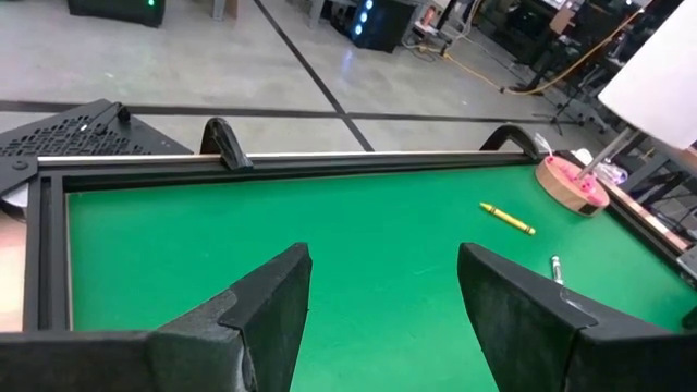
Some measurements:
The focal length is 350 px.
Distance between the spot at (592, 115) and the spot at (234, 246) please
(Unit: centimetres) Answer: 321 centimeters
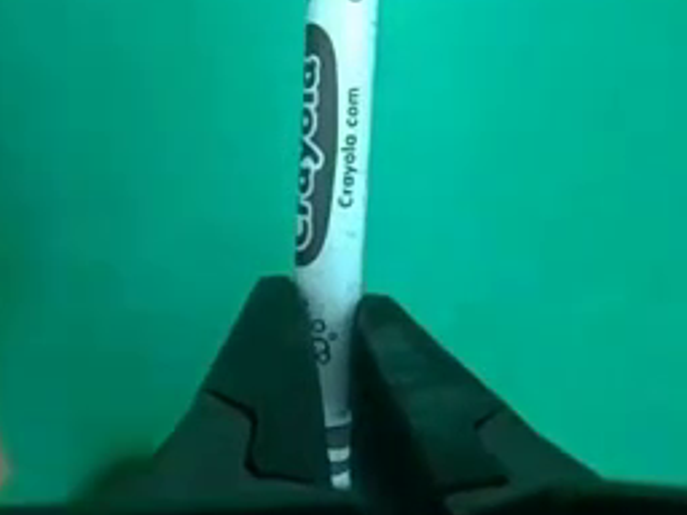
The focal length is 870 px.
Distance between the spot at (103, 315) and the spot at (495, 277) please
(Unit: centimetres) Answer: 11 centimeters
